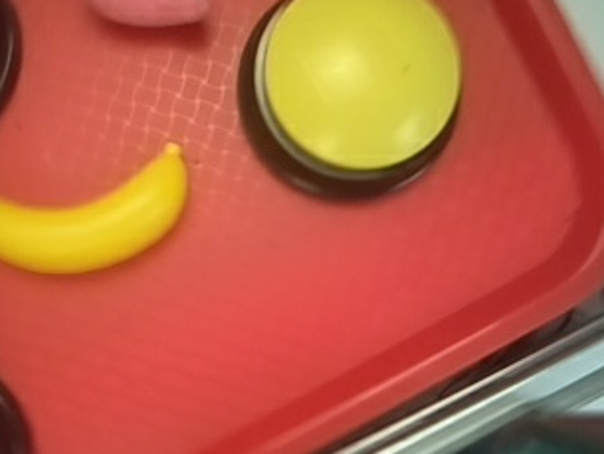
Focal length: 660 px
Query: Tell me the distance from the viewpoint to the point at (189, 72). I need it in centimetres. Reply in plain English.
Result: About 27 cm from the camera.
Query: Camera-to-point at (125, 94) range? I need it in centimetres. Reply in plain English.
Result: I'd estimate 26 cm.
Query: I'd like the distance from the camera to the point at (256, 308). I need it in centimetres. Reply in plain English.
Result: Depth: 26 cm.
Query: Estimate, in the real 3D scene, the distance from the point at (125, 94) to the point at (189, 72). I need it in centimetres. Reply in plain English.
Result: About 3 cm.
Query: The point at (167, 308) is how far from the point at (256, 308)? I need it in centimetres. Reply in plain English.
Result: It's about 4 cm.
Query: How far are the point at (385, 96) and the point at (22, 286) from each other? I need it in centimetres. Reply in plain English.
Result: approx 16 cm
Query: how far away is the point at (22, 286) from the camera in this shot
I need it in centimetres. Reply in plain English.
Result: Somewhere near 25 cm.
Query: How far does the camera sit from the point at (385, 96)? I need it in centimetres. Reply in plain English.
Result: About 23 cm from the camera.
